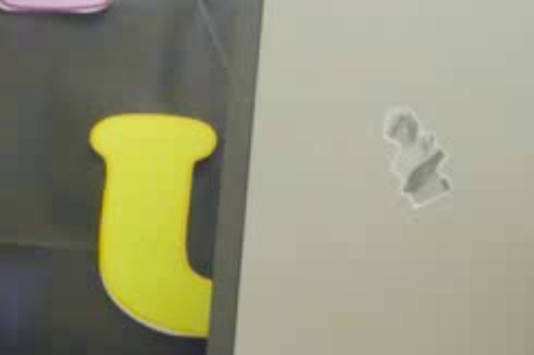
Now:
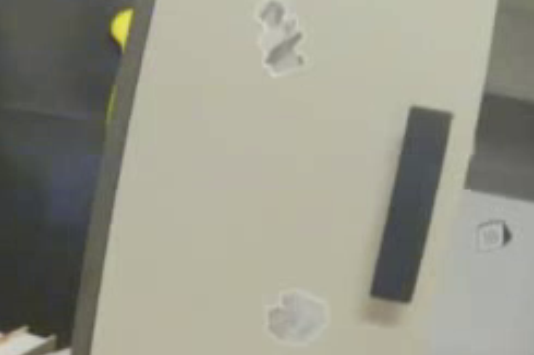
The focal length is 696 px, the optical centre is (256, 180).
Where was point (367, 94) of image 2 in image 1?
[522, 216]
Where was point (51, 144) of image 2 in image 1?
[34, 276]
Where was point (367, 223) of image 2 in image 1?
out of view
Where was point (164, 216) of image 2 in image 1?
out of view
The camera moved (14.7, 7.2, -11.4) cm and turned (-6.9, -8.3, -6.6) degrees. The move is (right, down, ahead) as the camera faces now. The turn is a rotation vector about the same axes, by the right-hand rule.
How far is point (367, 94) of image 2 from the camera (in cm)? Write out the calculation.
In image 1: (522, 216)
Lens distortion: too large to triangulate
Estimated depth ≈ 50.6 cm
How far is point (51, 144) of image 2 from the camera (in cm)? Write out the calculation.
In image 1: (34, 276)
Lens distortion: too large to triangulate
Estimated depth ≈ 105.4 cm
